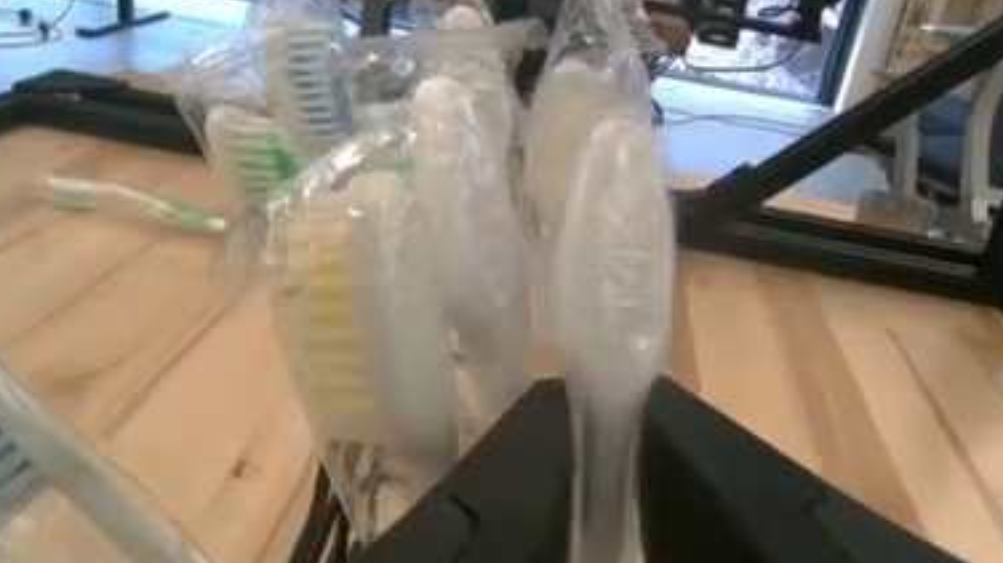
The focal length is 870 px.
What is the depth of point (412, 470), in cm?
10.9
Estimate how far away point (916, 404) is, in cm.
46.4
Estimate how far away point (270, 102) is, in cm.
15.9
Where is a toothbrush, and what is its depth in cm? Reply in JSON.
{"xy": [358, 324], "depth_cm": 10.5}
